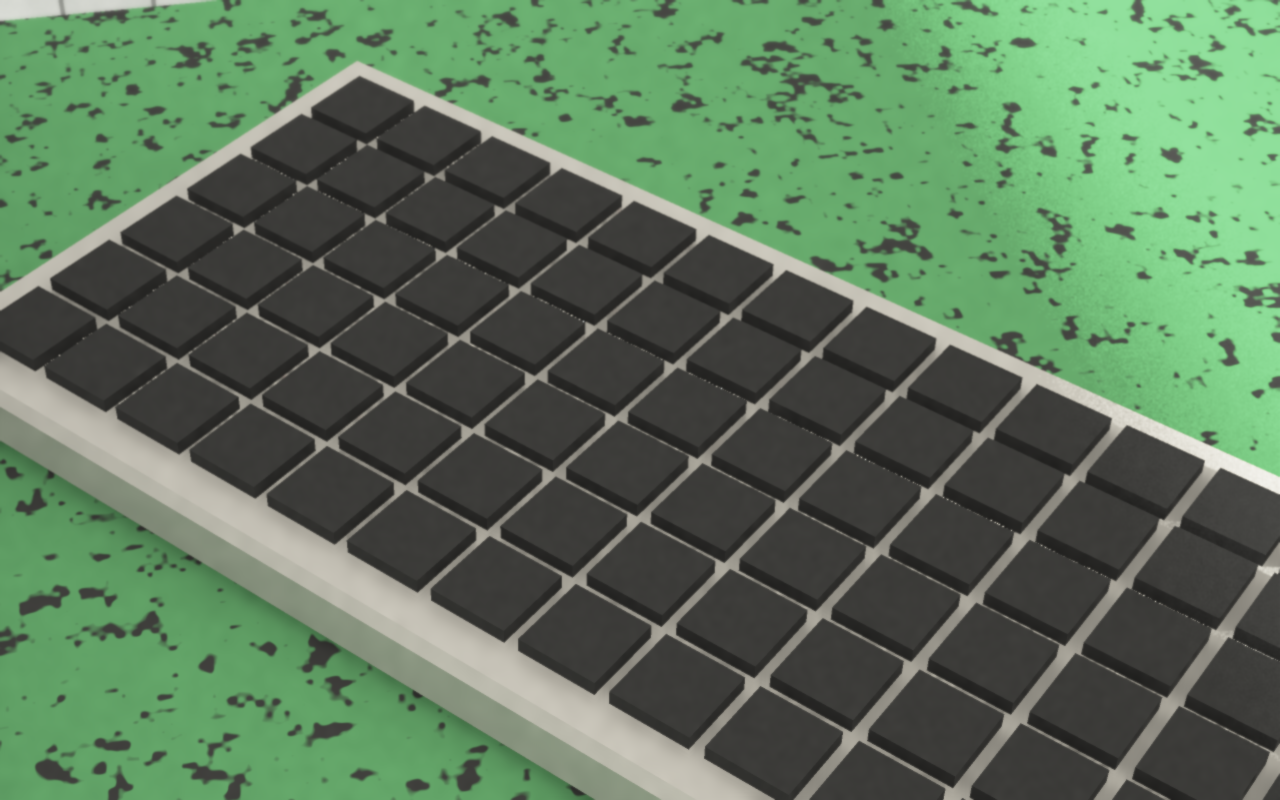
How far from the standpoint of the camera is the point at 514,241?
0.449 metres

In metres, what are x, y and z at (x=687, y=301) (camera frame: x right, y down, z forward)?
(0.009, -0.019, 0.436)

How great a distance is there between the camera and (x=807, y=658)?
0.366m

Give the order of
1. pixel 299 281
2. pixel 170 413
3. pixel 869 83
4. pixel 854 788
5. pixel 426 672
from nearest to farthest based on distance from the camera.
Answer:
pixel 854 788
pixel 426 672
pixel 170 413
pixel 299 281
pixel 869 83

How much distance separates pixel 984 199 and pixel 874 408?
0.095 metres

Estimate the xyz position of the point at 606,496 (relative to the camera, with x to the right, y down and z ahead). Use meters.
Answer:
(-0.006, 0.017, 0.397)

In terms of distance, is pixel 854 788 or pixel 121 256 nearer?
pixel 854 788

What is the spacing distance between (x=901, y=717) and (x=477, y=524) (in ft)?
0.277

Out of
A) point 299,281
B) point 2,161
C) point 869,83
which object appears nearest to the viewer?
point 299,281

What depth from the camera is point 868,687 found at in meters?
0.362

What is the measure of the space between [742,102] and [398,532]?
0.576 ft

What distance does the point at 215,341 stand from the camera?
0.423 m

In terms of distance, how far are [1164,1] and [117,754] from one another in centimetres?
33.1

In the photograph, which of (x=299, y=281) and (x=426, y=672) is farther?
(x=299, y=281)

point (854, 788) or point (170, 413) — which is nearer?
point (854, 788)

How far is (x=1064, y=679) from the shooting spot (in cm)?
36.4

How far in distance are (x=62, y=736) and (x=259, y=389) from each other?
0.078m

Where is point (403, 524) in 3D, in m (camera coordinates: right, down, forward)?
(-0.042, 0.022, 0.387)

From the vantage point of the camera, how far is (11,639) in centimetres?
38.7

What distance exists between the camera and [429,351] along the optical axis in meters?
0.424

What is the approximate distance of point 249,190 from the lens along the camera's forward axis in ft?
1.507

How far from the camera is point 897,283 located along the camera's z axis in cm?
46.9

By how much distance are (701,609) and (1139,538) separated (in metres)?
0.080
